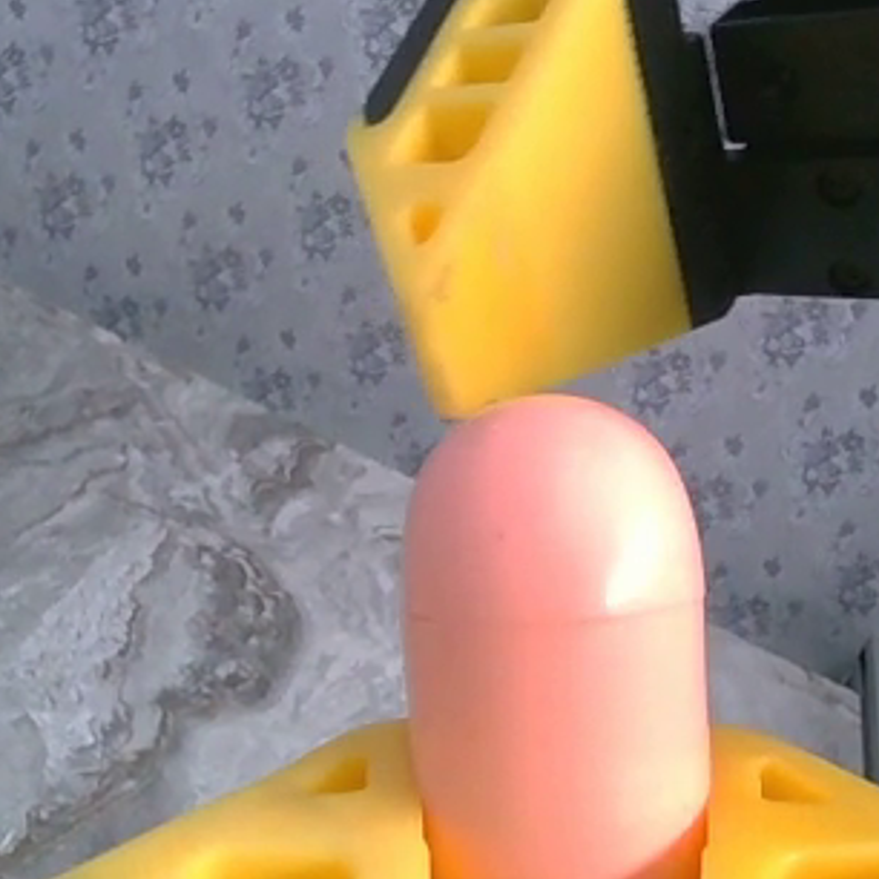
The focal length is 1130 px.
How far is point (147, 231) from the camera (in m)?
0.74
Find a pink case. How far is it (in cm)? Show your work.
Location: (555, 682)
Edges: (408, 716), (709, 700)
Size in the image = √((709 - 408)² + (716 - 700)²) = 301 px
Real size ≈ 2.0 cm
Depth = focal length · real size / size in the image = 1130 · 2.0 / 301 = 7.5 cm
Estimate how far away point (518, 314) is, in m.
0.13
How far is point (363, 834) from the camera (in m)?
0.07
